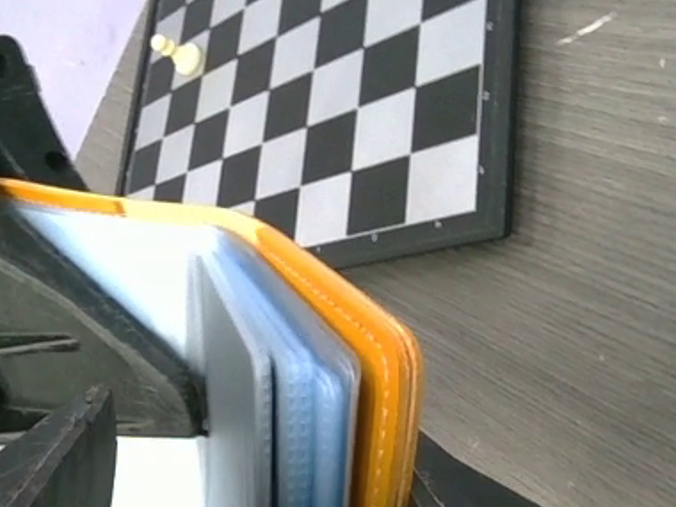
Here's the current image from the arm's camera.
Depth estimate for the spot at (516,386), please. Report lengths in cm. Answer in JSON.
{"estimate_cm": 32.0}
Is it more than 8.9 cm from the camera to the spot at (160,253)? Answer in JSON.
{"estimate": true}
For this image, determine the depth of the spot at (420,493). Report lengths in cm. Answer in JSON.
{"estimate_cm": 9.4}
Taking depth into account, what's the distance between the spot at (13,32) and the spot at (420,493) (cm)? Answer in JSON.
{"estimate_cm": 68.5}
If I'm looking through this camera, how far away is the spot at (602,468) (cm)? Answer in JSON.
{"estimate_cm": 28.8}
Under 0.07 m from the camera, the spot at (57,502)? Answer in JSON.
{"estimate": false}
